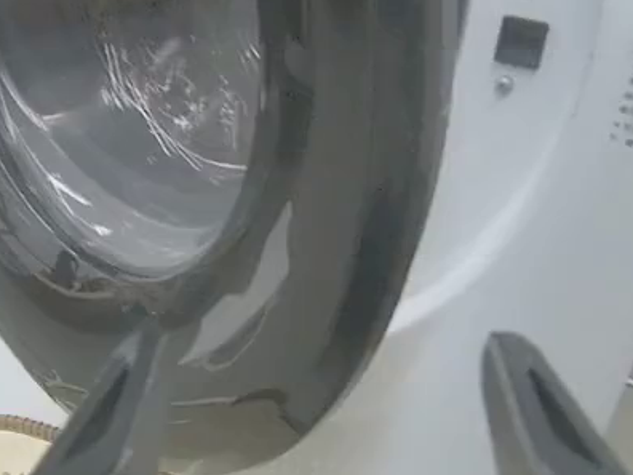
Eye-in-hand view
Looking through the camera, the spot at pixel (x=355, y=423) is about 51.2 centimeters away.
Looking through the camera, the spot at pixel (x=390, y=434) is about 50.3 centimeters away.
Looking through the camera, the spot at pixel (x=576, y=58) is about 37.7 centimeters away.
